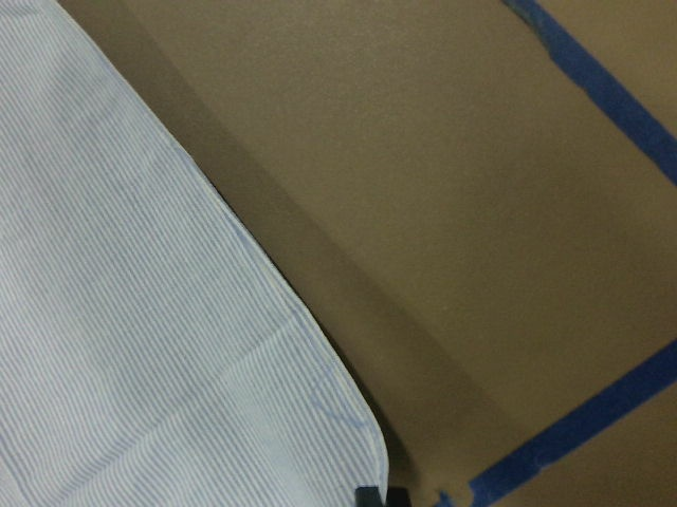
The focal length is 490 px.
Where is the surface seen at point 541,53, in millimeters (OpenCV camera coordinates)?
(71, -70, 172)

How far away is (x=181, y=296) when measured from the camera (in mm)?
203

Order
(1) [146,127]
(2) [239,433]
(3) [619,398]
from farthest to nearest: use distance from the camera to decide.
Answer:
1. (1) [146,127]
2. (2) [239,433]
3. (3) [619,398]

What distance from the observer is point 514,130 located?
0.568 feet

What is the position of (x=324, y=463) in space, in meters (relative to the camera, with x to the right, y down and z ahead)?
(-0.006, 0.076, 0.176)

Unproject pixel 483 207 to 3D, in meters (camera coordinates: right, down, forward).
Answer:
(0.051, -0.016, 0.174)

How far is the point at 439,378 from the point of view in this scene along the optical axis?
175 millimetres

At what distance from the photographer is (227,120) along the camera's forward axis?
20.4 cm

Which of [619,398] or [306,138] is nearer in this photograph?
[619,398]

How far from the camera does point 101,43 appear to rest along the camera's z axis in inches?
8.86

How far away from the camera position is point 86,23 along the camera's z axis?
0.228 m

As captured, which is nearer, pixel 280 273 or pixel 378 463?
pixel 378 463

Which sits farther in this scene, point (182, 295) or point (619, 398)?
point (182, 295)

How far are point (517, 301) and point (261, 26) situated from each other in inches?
5.87

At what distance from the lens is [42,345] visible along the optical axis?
21.9cm

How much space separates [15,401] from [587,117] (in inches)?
10.20

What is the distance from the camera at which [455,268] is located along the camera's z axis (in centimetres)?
17.6

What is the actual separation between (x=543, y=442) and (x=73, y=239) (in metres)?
0.208

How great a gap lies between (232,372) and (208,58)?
0.132 metres

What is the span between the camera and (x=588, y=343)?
0.162 meters

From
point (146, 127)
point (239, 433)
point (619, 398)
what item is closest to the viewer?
point (619, 398)

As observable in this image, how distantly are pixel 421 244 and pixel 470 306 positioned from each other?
0.092 ft

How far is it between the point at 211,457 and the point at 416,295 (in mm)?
102
